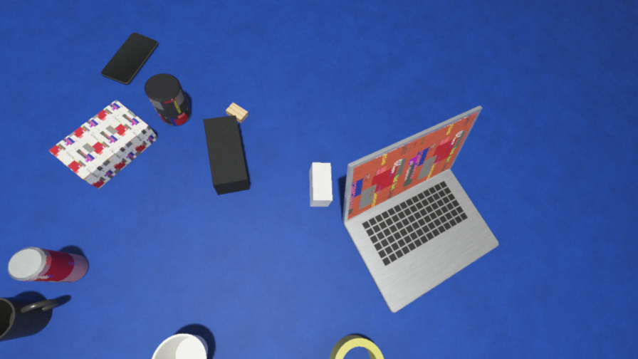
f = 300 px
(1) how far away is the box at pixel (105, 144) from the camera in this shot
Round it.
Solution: 25 inches
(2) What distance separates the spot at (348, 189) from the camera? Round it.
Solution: 24 inches
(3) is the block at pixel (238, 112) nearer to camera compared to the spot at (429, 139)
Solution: No
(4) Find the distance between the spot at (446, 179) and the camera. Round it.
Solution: 32 inches
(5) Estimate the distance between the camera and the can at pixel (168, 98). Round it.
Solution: 26 inches
